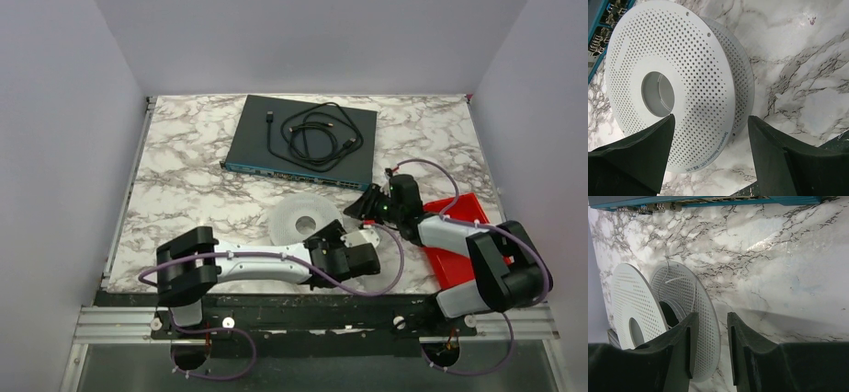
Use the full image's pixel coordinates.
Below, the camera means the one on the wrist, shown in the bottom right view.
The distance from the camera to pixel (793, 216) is 0.118 metres.
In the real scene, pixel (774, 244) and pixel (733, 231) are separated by 0.045 metres, point to point.
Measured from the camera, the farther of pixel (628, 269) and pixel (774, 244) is pixel (628, 269).
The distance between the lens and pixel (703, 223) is 0.182 metres.
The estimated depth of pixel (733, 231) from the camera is 0.157 metres.
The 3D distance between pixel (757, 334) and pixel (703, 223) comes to 0.144 metres.
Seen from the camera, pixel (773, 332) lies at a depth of 0.147 metres.
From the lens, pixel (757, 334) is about 0.091 metres away.
